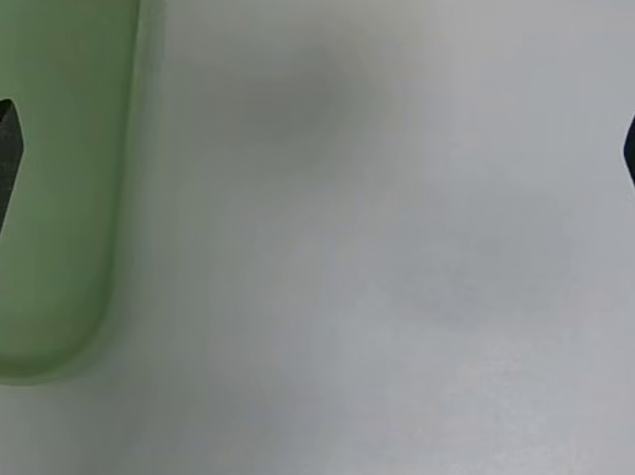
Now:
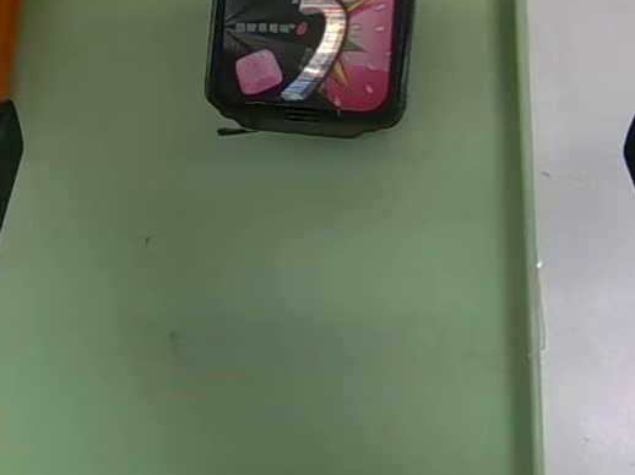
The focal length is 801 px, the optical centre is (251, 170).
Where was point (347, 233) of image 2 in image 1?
out of view
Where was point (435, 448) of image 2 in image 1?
[60, 140]
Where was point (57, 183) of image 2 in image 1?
out of view
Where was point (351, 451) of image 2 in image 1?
out of view
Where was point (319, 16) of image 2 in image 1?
out of view
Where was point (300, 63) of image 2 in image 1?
out of view
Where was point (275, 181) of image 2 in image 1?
out of view
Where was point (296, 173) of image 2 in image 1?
out of view
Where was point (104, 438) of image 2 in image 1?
out of view
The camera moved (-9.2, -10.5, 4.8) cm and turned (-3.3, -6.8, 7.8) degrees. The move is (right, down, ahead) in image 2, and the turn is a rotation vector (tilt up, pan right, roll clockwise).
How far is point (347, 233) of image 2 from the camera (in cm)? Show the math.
Match in image 1: out of view, so can't triangulate
Estimated depth ≈ 25.0 cm
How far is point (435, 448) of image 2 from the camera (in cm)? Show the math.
Match in image 1: (60, 140)
Lens distortion: small
Corrected for the turn = (60, 140) rotated by (3.3, 6.8, -7.8) degrees = (152, 114)
Disparity in y = 114 - 448 = -334 px
Pixels from centre = 114 - 170 = -56 px
Depth = (focal length × move down - pixels from centre × move ahead) / disparity = (801 × (-10.5) - (-56) × 4.8) / (-334) = (-8410.5 - (-268.8)) / (-334) = -8141.7 / (-334) = 24.4 cm
